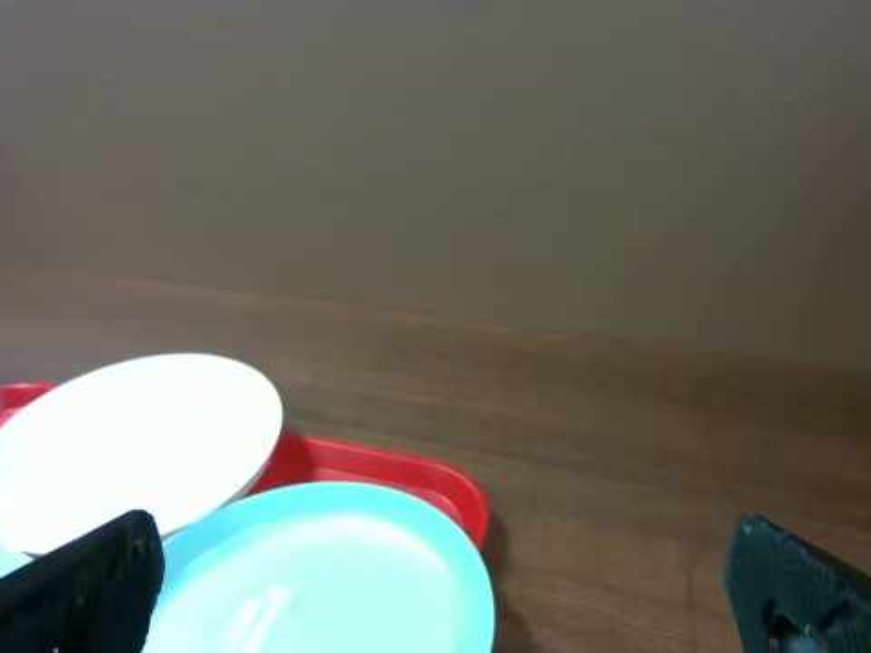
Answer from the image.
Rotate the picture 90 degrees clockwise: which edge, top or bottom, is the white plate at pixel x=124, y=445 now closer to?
top
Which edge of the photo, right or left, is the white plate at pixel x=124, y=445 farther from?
right
